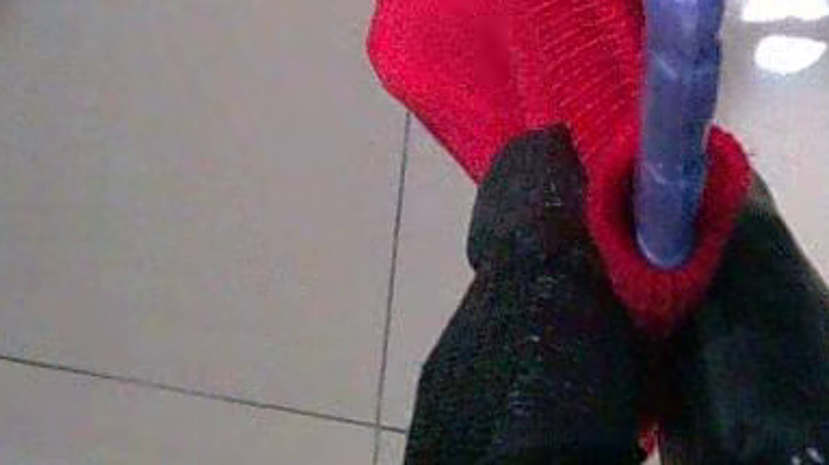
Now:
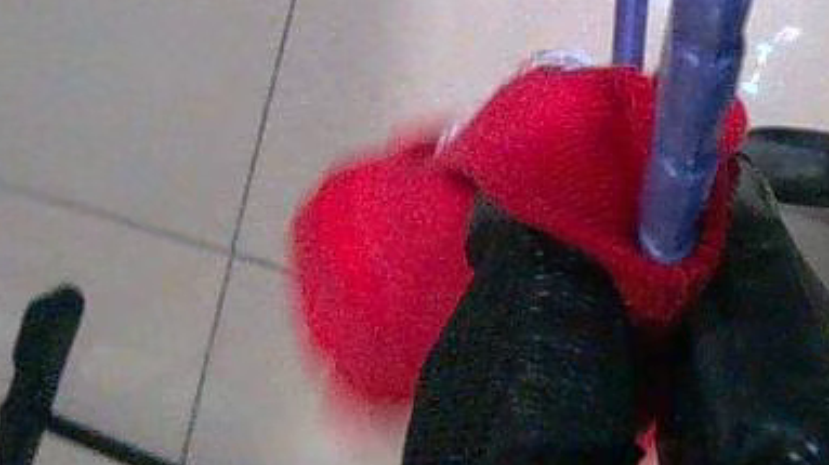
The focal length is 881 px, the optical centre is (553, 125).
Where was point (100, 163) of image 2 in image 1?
[248, 355]
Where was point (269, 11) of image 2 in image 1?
[381, 189]
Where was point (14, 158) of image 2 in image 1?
[171, 361]
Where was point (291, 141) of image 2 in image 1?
[419, 309]
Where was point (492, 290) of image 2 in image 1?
on the gripper
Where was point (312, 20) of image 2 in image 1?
[422, 190]
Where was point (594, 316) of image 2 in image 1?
on the gripper
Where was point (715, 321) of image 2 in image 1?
on the gripper
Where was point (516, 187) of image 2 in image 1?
on the gripper
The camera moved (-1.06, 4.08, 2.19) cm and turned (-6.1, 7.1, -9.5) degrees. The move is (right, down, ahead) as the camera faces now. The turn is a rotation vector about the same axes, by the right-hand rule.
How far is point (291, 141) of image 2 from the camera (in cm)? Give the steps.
Same point in image 1: (419, 309)
Lens distortion: small
Without the rotation = (419, 309) rotated by (6.1, -7.1, 9.5) degrees = (286, 183)
Disparity in y = 183 − 141 = 42 px
Pixels from centre = 183 − 125 = 58 px
Depth = (focal length × move down − pixels from centre × move ahead) / disparity = (881 × 4.08 − 58 × 2.19) / 42 = (3594.48 − 127.02) / 42 = 3467.46 / 42 = 82.6 cm
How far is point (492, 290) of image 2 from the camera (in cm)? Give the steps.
Same point in image 1: it moves with the camera, so can't triangulate
Depth ≈ 6.4 cm
